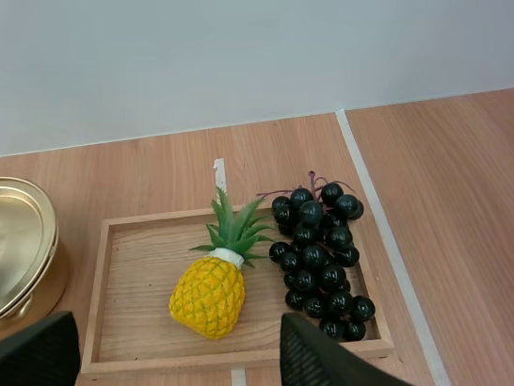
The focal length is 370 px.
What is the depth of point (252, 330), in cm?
32.8
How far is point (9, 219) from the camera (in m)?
0.350
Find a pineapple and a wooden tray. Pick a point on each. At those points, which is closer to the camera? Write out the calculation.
Pineapple: at (208, 297), depth ≈ 29.0 cm
Wooden tray: at (135, 336), depth ≈ 33.7 cm
Depths: 29.0 < 33.7
Closer: pineapple
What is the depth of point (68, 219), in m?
0.433
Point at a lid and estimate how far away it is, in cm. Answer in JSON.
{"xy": [7, 212], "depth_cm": 35.5}
